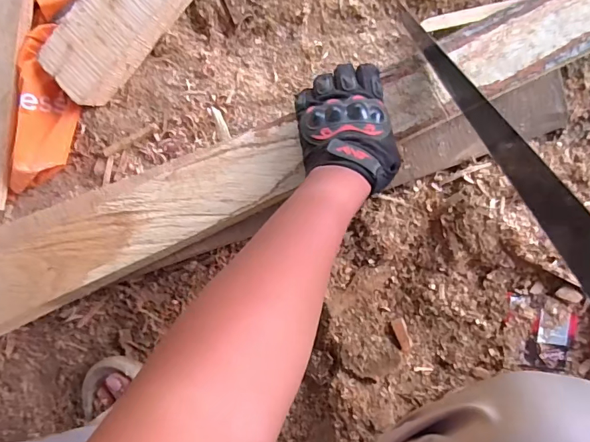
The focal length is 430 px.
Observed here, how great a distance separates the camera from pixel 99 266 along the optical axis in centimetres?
51.7

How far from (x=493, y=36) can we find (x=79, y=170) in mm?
579

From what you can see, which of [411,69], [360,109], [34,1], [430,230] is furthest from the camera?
[34,1]

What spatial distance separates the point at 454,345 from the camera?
54.5 centimetres

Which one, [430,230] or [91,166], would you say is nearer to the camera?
[430,230]

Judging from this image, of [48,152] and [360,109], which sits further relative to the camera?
[48,152]

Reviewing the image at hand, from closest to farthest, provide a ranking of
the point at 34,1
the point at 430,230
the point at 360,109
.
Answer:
the point at 360,109 < the point at 430,230 < the point at 34,1

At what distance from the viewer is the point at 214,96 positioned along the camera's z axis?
0.609 metres

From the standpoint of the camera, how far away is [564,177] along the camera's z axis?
493mm

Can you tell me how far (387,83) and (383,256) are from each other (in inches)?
8.06

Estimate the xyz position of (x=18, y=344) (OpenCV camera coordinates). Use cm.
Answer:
(-41.5, 19.0, 67.9)

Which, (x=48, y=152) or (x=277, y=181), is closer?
(x=277, y=181)

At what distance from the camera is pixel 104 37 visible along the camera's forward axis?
58.4 centimetres

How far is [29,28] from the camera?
2.069 feet

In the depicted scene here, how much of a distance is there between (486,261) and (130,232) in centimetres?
42.7

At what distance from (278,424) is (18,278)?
1.460 ft

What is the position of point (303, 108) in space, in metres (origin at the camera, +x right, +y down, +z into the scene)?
(0.012, -0.120, 0.469)

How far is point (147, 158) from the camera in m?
0.636

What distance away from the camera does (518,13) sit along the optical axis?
45.6 cm

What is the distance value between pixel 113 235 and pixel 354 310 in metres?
0.313

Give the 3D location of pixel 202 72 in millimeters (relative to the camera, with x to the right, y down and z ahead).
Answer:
(-122, -201, 609)

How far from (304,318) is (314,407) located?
0.353 m

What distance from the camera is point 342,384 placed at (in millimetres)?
563
